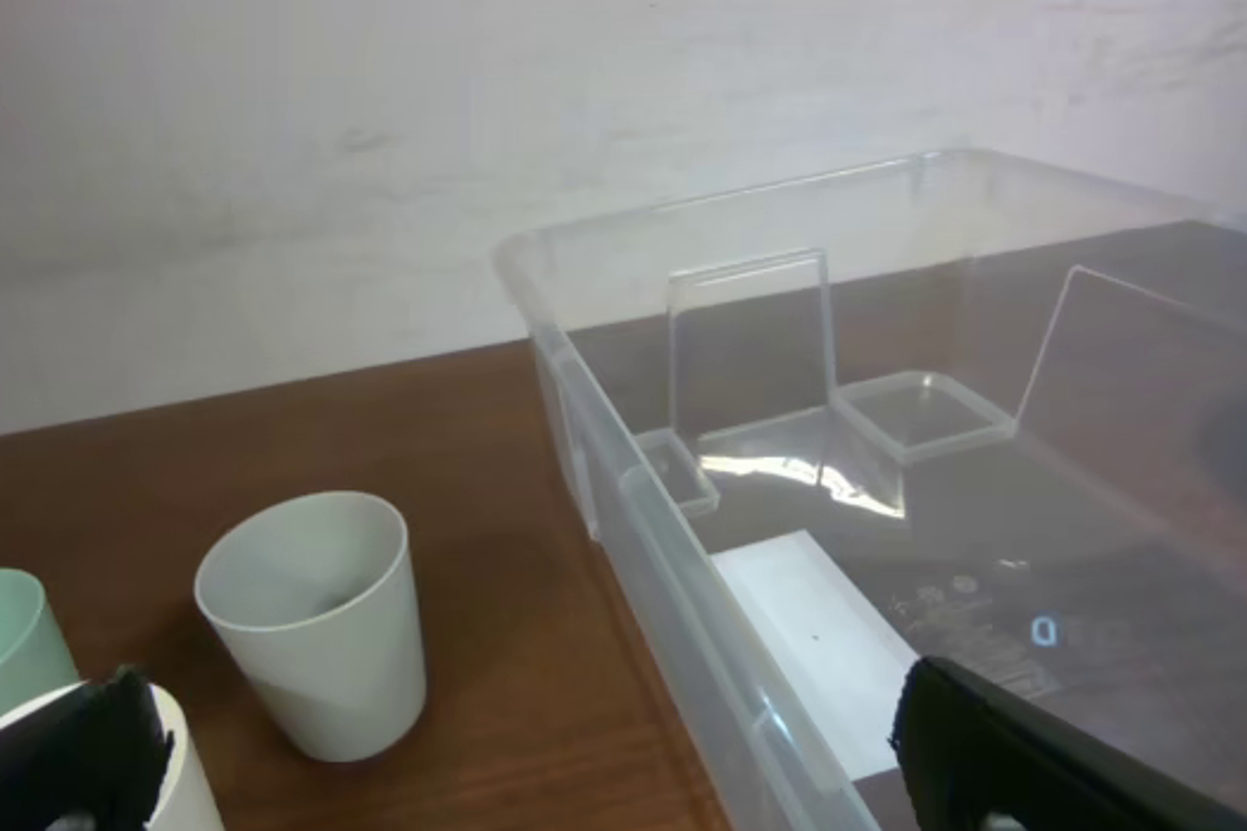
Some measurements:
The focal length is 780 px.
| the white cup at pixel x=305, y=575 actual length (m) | 0.103 |
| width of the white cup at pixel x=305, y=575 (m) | 0.066 |
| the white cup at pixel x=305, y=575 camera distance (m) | 0.321 |
